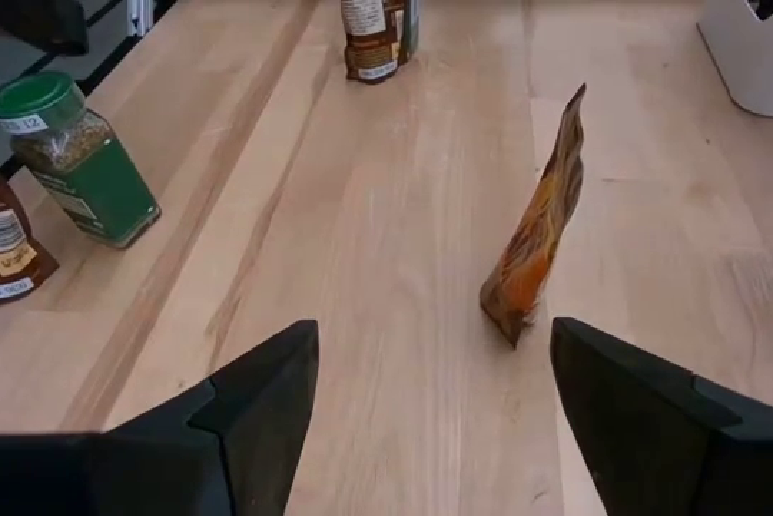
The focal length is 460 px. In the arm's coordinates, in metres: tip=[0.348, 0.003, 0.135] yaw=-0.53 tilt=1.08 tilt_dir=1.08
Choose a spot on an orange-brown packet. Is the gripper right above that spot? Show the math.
Orange-brown packet: at (511, 287)
Spot straight below the gripper: (432, 499)
Error right in the picture: about 0.045 m
Error up in the picture: about 0.084 m
Picture right, in the arm's axes = (cos(yaw), sin(yaw)) = (cos(-0.53), sin(-0.53)) = (0.863, -0.506)
Picture up, in the arm's axes = (-sin(yaw), cos(yaw)) = (0.506, 0.863)
Move = error right * picture right + error up * picture up = 0.045 * (0.863, -0.506) + 0.084 * (0.506, 0.863) = (0.081, 0.050) m
New position = tip + move = (0.348, 0.003) + (0.081, 0.050) = (0.429, 0.053) m
Length of the move = sqrt(0.081^2 + 0.050^2) = 0.095 m
Lined up (within 0.02 m)? 0.095 >= 0.02, so no
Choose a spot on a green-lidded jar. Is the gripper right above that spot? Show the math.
Green-lidded jar: at (66, 145)
Spot straight below the gripper: (432, 499)
Error right in the picture: about -0.196 m
Error up in the picture: about 0.160 m
Picture right, in the arm's axes = (cos(yaw), sin(yaw)) = (cos(-0.53), sin(-0.53)) = (0.863, -0.506)
Picture up, in the arm's axes = (-sin(yaw), cos(yaw)) = (0.506, 0.863)
Move = error right * picture right + error up * picture up = -0.196 * (0.863, -0.506) + 0.160 * (0.506, 0.863) = (-0.088, 0.237) m
New position = tip + move = (0.348, 0.003) + (-0.088, 0.237) = (0.260, 0.240) m
Length of the move = sqrt((-0.088)^2 + 0.237^2) = 0.253 m
Lined up (within 0.02 m)? 0.253 >= 0.02, so no
